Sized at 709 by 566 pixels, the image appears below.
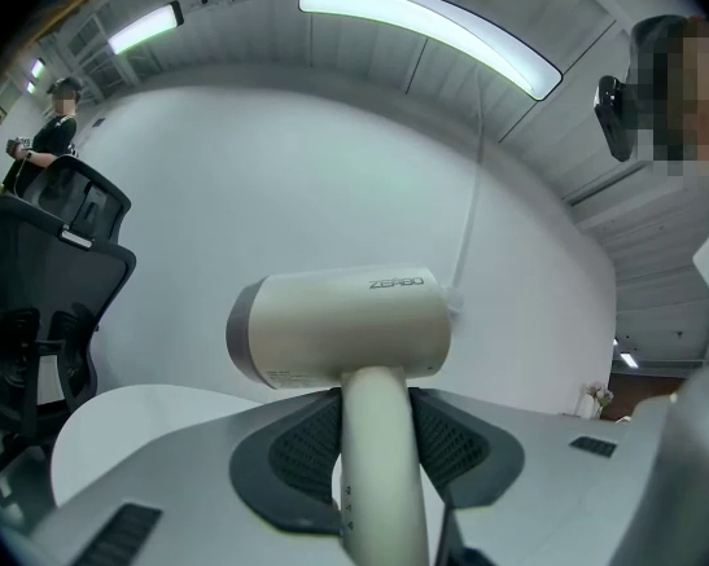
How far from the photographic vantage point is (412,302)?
93 mm

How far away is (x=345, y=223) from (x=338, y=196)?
0.415ft

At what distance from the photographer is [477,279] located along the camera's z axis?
74.8 centimetres

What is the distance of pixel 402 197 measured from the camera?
786 mm

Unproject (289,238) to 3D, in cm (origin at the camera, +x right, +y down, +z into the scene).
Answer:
(-23.8, -16.3, 70.2)

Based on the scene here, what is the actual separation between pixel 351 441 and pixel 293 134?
1.121 metres

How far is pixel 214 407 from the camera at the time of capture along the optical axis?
408 mm

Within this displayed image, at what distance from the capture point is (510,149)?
993 mm

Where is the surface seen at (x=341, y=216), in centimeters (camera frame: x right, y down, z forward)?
(-5.2, -25.5, 73.9)

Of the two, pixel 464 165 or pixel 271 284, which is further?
pixel 464 165

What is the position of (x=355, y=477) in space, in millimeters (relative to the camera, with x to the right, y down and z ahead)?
(-1, 77, 57)

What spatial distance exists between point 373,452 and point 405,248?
2.402ft

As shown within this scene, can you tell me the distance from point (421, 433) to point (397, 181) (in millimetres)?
908

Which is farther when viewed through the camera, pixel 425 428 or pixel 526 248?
pixel 526 248

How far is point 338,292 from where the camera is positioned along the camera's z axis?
97 mm

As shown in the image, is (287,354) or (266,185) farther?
(266,185)

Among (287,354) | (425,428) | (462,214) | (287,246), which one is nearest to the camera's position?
(425,428)

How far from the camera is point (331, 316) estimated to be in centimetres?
9.1

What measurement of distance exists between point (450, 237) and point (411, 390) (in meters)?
0.823

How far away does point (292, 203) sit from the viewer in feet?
2.403

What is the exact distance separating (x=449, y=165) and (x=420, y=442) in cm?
114.7

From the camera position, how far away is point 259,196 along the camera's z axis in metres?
0.728

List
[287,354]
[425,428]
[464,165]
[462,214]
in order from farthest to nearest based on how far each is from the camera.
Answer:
[464,165], [462,214], [287,354], [425,428]
